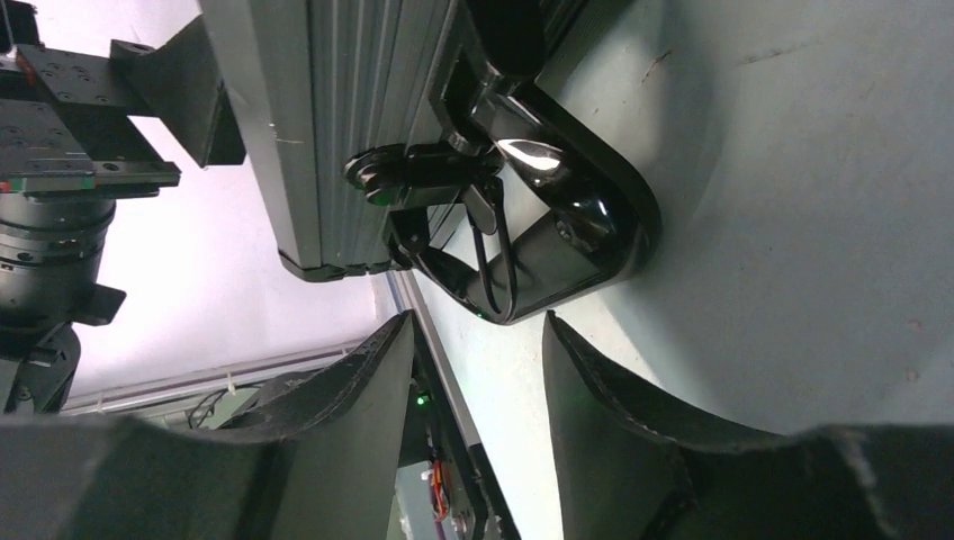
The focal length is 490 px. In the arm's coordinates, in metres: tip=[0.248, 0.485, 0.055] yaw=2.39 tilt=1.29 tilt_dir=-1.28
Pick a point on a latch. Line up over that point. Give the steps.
Latch: at (410, 174)
Where the gripper would land: (591, 306)
Error right in the image ≈ -0.027 m
Error up in the image ≈ 0.042 m
Image right, in the arm's axes = (cos(yaw), sin(yaw)) = (cos(2.39), sin(2.39)) = (-0.731, 0.683)
Image up, in the arm's axes = (-sin(yaw), cos(yaw)) = (-0.683, -0.731)
Move = error right × image right + error up × image up = -0.027 × (-0.731, 0.683) + 0.042 × (-0.683, -0.731) = (-0.009, -0.049) m
New position = tip + move = (0.248, 0.485) + (-0.009, -0.049) = (0.239, 0.436) m
Distance to move = √((-0.009)² + (-0.049)²) = 0.050 m
Lined up already (within 0.02 m)? 0.050 ≥ 0.02, so no
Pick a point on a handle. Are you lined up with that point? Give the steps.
Handle: at (567, 230)
Where the gripper would land: (591, 306)
Error right in the image ≈ 0.022 m, after correcting for the viewing angle (in raw pixels, the point is left of the landing spot)
Error up in the image ≈ 0.036 m
Image right, in the arm's axes = (cos(yaw), sin(yaw)) = (cos(2.39), sin(2.39)) = (-0.731, 0.683)
Image up, in the arm's axes = (-sin(yaw), cos(yaw)) = (-0.683, -0.731)
Move = error right × image right + error up × image up = 0.022 × (-0.731, 0.683) + 0.036 × (-0.683, -0.731) = (-0.041, -0.011) m
New position = tip + move = (0.248, 0.485) + (-0.041, -0.011) = (0.207, 0.474) m
Distance to move = √((-0.041)² + (-0.011)²) = 0.042 m
Lined up (within 0.02 m)? 0.042 ≥ 0.02, so no
